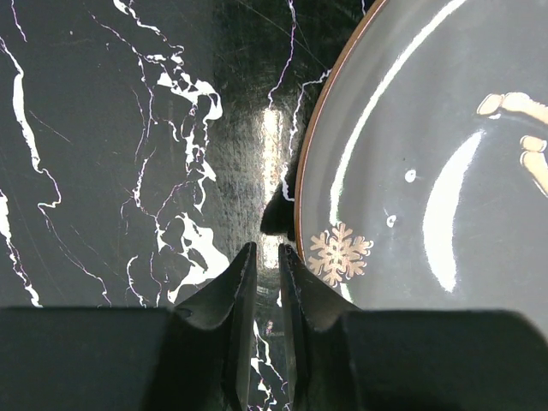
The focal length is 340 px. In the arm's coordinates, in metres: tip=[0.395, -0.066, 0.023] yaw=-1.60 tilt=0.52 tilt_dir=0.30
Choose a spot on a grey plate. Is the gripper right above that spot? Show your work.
Grey plate: at (421, 207)
Going straight down, the gripper lands at: (276, 238)
Error right in the picture ≈ 0.059 m
Error up in the picture ≈ 0.027 m
Picture right, in the arm's axes = (cos(yaw), sin(yaw)) = (cos(-1.60), sin(-1.60)) = (-0.029, -1.000)
Picture up, in the arm's axes = (-sin(yaw), cos(yaw)) = (1.000, -0.029)
Move = error right × picture right + error up × picture up = 0.059 × (-0.029, -1.000) + 0.027 × (1.000, -0.029) = (0.025, -0.060) m
Goal = tip + move = (0.395, -0.066) + (0.025, -0.060) = (0.420, -0.126) m
Distance to move = √(0.025² + (-0.060)²) = 0.065 m
Lined up (within 0.02 m)? 0.065 ≥ 0.02, so no
